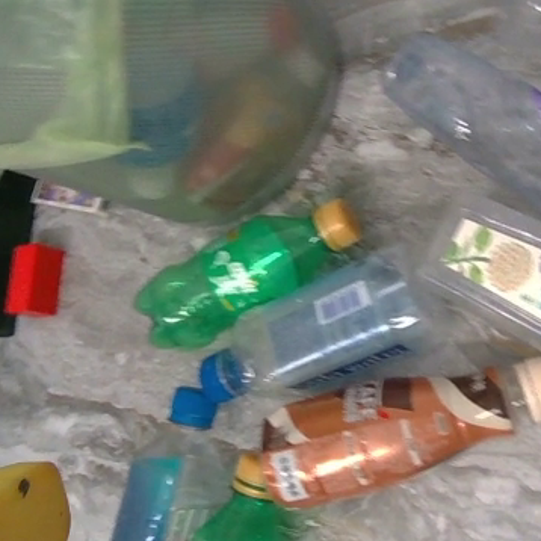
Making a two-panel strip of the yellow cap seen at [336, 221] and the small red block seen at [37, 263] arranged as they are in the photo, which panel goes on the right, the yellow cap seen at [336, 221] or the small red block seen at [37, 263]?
the yellow cap
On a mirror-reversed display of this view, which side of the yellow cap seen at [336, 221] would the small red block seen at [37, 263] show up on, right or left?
right
